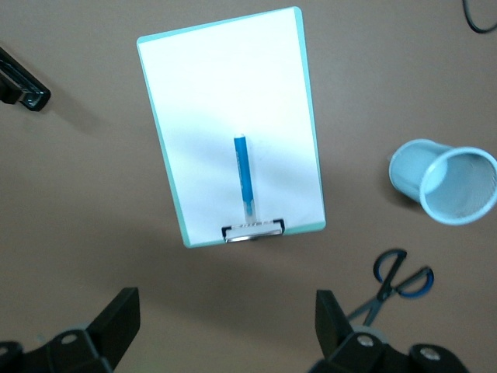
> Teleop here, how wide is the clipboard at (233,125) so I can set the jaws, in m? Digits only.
0.222
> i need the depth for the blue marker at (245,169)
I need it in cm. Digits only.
42.8
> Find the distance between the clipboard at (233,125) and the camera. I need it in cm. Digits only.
42.4
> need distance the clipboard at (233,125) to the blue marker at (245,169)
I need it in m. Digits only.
0.064
